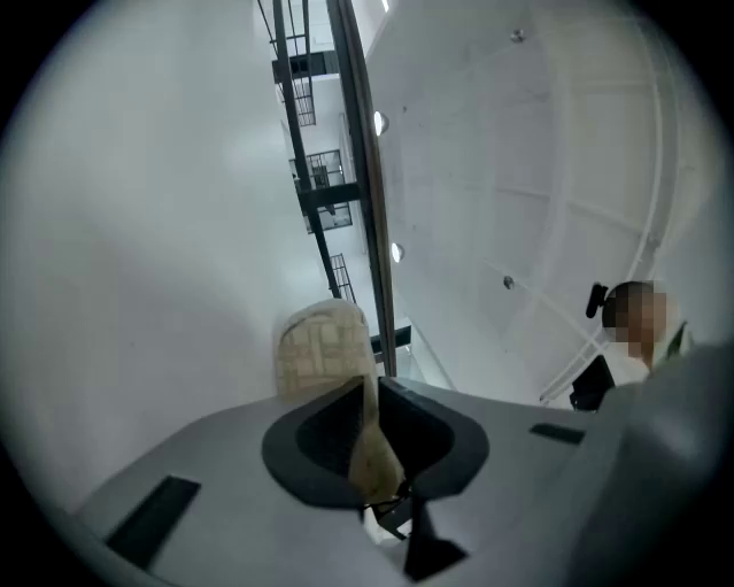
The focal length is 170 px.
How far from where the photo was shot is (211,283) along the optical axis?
8.1 cm

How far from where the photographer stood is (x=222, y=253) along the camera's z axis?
9.5 cm

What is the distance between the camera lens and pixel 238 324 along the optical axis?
0.325 feet

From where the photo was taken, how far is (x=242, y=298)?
0.113 m

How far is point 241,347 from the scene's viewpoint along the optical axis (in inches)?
3.75

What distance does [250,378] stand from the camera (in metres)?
0.094

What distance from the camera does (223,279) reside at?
0.093 m
